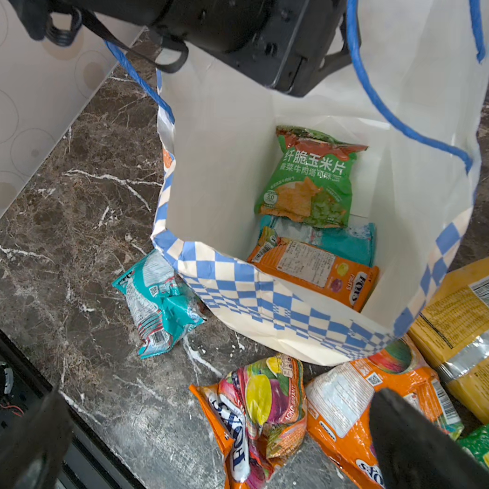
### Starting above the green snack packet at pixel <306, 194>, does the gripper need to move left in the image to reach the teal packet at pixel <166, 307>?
yes

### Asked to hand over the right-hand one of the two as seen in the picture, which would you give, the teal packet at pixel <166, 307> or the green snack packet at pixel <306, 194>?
the green snack packet

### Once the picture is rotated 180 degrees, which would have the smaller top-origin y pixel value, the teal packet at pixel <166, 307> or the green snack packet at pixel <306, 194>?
the teal packet

